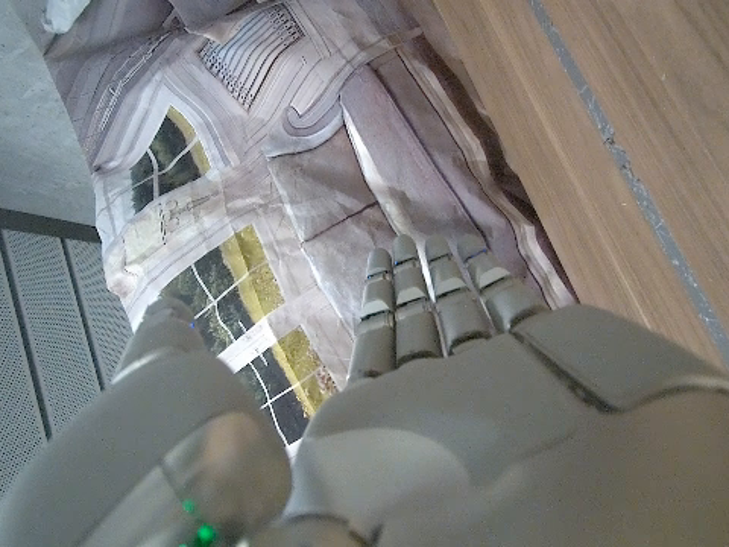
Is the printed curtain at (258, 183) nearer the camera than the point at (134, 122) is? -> Yes.
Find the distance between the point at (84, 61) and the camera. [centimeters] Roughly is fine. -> 83 cm.
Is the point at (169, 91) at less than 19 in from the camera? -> No.
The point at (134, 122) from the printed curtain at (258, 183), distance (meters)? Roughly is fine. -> 0.35 m.
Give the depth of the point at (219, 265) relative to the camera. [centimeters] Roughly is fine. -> 60 cm.
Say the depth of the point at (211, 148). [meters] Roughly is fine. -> 0.72 m.
